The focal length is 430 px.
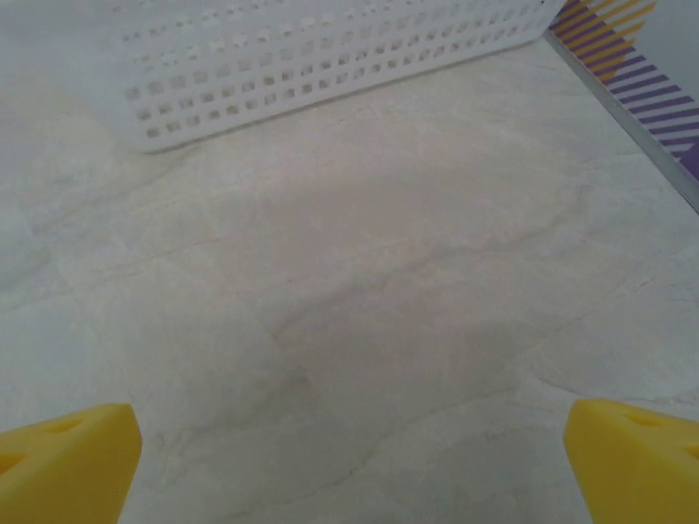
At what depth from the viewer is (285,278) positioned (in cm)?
19.3

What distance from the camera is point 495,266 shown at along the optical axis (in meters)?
0.19

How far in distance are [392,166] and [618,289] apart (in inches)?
4.79

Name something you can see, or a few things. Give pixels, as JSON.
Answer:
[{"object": "metal rail", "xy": [638, 131]}]

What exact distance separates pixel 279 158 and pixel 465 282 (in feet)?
0.40

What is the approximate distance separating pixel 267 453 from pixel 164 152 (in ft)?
0.57

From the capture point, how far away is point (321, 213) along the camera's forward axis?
0.701 ft

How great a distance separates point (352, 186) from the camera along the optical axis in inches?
8.79

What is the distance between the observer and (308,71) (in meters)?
0.23

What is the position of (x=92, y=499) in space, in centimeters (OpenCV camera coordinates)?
(-4.6, 4.3, 7.8)

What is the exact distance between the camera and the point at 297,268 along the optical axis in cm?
19.6

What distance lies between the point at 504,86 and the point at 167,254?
22.3 cm

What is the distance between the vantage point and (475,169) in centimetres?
22.7

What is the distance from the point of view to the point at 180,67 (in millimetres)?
197

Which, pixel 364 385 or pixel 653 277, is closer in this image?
pixel 364 385

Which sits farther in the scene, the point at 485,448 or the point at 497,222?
the point at 497,222

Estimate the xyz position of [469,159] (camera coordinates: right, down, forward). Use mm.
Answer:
(68, -56, 232)

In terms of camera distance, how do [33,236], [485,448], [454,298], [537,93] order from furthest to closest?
[537,93]
[33,236]
[454,298]
[485,448]
